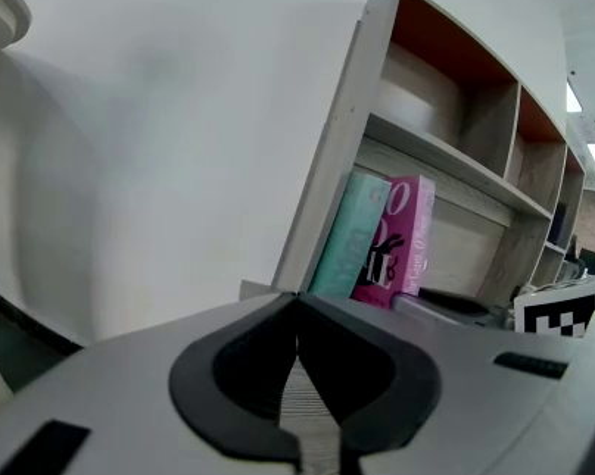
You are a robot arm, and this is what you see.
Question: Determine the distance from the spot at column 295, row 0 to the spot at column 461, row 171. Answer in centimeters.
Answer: 44.0 cm

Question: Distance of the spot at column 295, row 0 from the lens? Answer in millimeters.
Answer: 257 mm

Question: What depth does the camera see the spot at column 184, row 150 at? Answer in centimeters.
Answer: 32.9 cm

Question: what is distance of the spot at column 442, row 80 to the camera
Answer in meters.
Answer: 0.348 m

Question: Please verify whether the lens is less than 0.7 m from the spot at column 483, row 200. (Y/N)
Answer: Y

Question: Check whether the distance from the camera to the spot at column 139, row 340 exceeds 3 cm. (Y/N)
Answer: Y

